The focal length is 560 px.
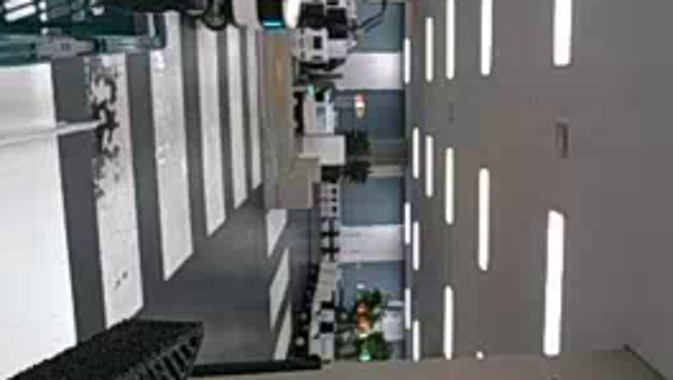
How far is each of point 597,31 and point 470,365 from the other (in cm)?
229.1

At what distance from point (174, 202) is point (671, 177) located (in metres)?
2.788

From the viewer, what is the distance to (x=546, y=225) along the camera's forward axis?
4.475m

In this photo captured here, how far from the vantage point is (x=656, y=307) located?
2.827 m

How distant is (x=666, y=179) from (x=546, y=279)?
1.982 m

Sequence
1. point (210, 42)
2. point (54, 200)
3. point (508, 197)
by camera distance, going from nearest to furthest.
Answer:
point (54, 200) < point (210, 42) < point (508, 197)

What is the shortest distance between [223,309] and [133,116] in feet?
7.368

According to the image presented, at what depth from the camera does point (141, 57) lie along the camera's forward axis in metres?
2.936

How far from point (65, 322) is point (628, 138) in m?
3.187

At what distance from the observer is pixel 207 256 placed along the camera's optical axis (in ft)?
13.709

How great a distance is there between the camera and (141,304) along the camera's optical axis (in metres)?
2.917

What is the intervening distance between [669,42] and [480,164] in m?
4.148

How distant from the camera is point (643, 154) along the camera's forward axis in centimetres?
290.9

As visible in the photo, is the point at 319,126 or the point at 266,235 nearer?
the point at 266,235

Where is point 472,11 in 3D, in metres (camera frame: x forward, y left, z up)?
(6.901, -1.770, 2.314)

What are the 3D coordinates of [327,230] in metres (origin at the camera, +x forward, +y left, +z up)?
(13.246, 0.158, -0.953)

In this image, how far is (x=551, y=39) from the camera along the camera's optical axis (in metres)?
4.236

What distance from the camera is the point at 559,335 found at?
4.221m

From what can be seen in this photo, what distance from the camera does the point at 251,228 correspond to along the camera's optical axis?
19.327 ft

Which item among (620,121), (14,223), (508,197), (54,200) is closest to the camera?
(14,223)

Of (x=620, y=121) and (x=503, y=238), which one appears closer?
(x=620, y=121)

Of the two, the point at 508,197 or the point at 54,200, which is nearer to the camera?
the point at 54,200

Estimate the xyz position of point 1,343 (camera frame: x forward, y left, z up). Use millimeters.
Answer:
(549, 301, -138)
